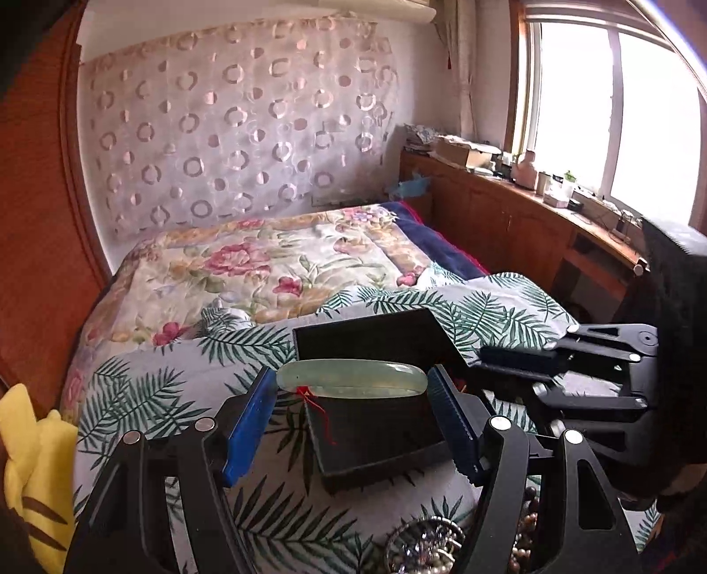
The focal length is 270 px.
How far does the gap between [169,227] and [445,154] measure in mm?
2012

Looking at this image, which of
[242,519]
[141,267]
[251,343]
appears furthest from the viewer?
[141,267]

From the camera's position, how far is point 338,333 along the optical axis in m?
0.232

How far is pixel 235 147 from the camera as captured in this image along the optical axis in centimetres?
150.2

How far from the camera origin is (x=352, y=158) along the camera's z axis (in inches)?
72.52

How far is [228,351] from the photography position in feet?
0.888

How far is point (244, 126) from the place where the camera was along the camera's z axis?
4.711ft

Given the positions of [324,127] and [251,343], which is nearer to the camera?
[251,343]

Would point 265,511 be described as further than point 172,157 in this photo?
No

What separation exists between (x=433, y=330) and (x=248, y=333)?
0.656ft

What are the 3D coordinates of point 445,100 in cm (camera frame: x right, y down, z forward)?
(74.2, -161.0, 166.2)

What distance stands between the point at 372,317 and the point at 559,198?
4.651ft

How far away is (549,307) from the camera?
344mm

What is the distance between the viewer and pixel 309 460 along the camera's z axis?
18.6cm

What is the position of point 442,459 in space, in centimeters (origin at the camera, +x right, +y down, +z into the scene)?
(7.1, 12.6, 18.1)

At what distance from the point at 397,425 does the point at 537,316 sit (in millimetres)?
274

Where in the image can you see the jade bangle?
(351, 378)

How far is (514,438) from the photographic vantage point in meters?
0.062
